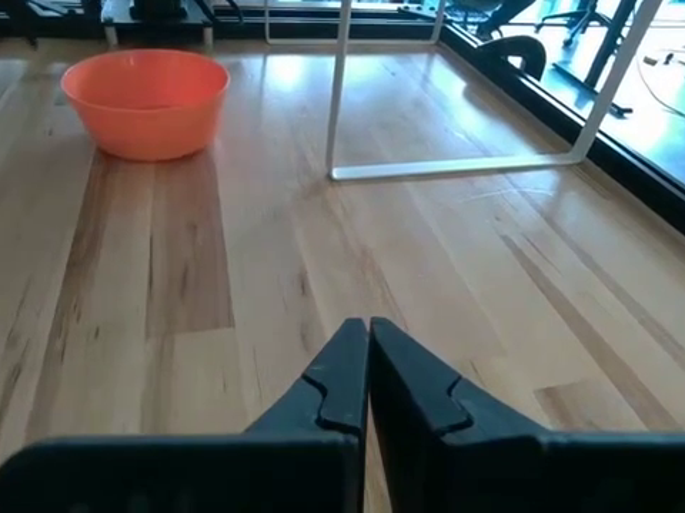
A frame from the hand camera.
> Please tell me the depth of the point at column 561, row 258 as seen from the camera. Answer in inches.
12 inches
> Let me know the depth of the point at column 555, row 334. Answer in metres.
0.25 metres
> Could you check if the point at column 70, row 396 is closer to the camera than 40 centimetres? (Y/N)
Y
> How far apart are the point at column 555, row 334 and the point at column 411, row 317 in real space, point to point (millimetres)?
77 millimetres
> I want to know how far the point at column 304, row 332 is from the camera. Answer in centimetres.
24 centimetres
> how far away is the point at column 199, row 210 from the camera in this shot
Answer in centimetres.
31 centimetres
